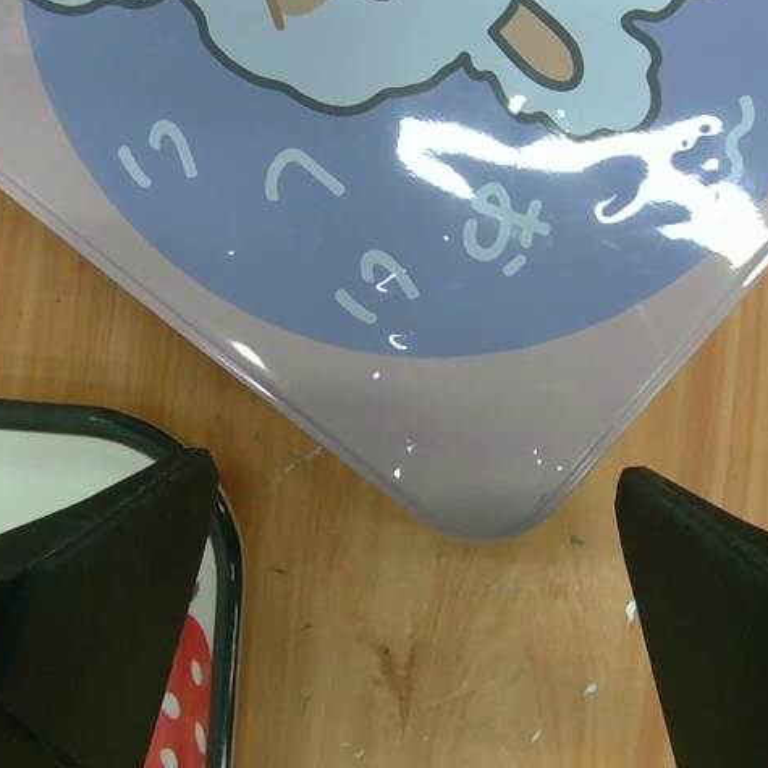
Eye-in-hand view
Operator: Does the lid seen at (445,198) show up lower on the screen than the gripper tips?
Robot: no
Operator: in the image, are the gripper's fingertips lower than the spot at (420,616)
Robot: no
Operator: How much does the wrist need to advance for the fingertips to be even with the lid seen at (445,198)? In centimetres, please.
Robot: 3.6
